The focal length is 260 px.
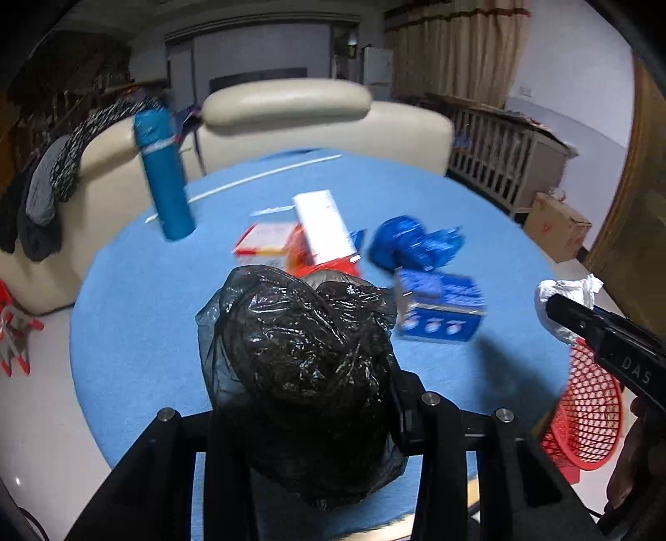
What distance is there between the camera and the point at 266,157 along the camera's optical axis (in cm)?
70.3

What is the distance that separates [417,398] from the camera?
79 mm

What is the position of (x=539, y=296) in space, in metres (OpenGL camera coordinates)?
(0.138, -0.007, -0.130)

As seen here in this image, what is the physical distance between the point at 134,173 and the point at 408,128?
0.95 meters

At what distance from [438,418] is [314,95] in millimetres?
815

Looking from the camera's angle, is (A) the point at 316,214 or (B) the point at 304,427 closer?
(B) the point at 304,427

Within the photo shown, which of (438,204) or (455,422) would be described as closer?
(455,422)

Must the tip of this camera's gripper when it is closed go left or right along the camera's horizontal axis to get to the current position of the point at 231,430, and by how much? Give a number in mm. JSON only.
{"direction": "left", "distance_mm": 31}

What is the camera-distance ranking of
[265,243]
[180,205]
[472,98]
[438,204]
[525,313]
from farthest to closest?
[472,98]
[438,204]
[180,205]
[525,313]
[265,243]

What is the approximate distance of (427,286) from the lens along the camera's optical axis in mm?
234

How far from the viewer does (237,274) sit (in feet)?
0.31

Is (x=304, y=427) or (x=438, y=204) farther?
(x=438, y=204)

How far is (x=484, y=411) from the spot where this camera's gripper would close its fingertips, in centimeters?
16.9

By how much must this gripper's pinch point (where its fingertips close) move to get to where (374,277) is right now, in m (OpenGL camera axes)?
(0.051, 0.045, -0.180)

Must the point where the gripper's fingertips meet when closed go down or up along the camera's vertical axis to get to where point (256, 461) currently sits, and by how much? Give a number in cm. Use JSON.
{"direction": "down", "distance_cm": 2.2}

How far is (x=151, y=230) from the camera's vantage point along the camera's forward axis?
1.325 ft

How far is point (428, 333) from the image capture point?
0.24 metres

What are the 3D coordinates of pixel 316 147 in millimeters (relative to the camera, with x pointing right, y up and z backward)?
(-49, 448, -743)

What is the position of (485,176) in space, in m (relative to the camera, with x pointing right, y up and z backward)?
(1.292, 0.919, -1.729)

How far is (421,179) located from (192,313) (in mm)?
602

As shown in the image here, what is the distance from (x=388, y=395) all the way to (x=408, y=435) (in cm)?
1.8

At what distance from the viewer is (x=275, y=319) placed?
8.6 cm

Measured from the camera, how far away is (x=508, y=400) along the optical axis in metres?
0.19

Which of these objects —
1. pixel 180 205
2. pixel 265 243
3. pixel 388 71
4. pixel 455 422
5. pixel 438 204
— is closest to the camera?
pixel 455 422

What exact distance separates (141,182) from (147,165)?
19.55 inches

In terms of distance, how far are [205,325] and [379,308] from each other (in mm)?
74

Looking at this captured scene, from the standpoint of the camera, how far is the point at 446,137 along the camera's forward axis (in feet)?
2.58
